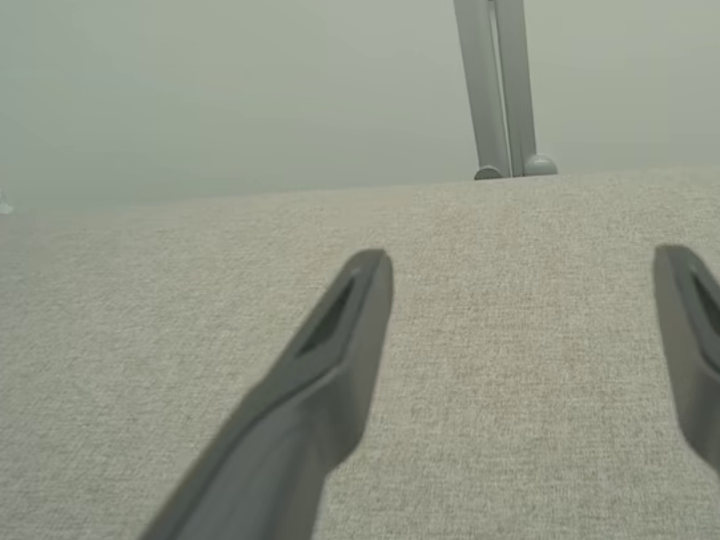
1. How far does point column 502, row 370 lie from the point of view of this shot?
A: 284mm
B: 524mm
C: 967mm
A: 284mm
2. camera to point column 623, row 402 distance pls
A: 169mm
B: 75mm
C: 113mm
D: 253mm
D: 253mm
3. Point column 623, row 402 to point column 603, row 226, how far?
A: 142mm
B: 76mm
A: 142mm
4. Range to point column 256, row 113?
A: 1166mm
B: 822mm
B: 822mm
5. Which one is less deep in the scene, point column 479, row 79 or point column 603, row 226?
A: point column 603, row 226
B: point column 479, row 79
A: point column 603, row 226
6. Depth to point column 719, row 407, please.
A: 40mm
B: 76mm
B: 76mm
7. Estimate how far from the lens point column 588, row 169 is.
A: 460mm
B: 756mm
B: 756mm
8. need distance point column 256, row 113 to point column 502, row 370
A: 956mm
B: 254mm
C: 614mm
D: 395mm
C: 614mm
